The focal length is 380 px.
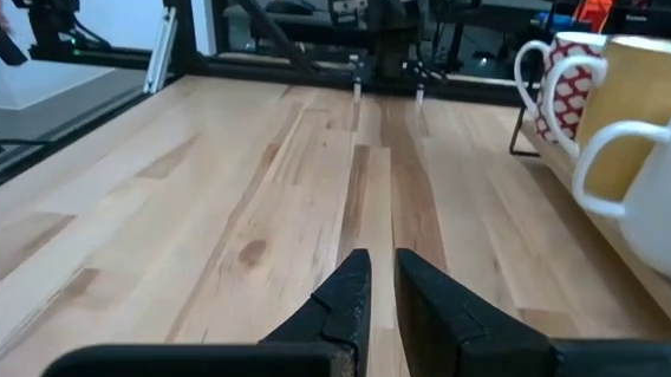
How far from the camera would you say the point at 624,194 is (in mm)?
298

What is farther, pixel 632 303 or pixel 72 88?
pixel 72 88

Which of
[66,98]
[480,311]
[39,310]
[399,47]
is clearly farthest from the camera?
[66,98]

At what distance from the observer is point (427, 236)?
0.33m

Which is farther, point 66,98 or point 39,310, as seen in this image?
point 66,98

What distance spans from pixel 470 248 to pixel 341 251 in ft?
0.36

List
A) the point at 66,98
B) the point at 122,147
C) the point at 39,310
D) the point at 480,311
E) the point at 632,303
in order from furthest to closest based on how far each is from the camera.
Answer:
the point at 66,98
the point at 122,147
the point at 632,303
the point at 39,310
the point at 480,311

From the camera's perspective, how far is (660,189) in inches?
8.93

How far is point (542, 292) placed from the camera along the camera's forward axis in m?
0.28

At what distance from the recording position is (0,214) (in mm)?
323

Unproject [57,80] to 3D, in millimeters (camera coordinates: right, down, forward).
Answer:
(-1935, -746, 2729)

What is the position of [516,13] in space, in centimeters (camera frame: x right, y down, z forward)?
(41.4, -39.9, 86.6)

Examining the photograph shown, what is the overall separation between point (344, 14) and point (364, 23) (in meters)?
0.03

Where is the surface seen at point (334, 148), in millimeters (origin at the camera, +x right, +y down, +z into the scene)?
(0, -49, 473)

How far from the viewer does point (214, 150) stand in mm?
449

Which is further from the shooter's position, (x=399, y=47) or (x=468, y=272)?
(x=399, y=47)

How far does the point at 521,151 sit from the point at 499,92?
0.23 meters

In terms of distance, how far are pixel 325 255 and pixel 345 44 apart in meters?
0.74

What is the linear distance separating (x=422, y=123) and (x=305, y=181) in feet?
0.82

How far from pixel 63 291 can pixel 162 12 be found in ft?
1.75

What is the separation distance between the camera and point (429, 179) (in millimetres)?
422

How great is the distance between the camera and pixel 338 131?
52.2cm

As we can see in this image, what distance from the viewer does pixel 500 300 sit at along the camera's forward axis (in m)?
0.27
